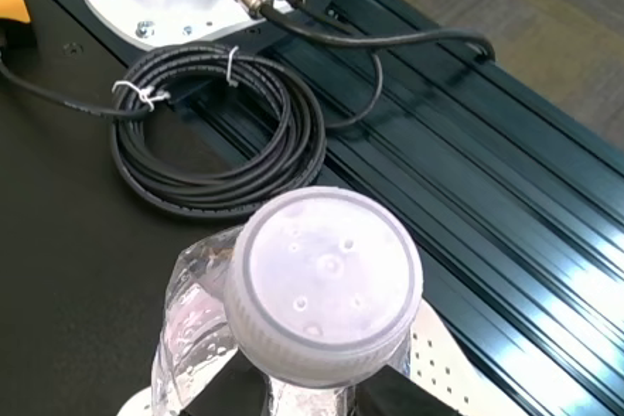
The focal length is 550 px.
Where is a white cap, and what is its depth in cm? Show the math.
Location: (324, 280)
Edge pixels: (232, 261), (414, 313)
Span in the image = √((414 - 232)² + (313 - 261)²) = 189 px
True span ≈ 2.7 cm
Depth = focal length · true span / span in the image = 550 · 2.7 / 189 = 7.9 cm
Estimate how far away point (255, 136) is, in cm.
44.4
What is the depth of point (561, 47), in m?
1.696
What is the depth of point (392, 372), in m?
0.088
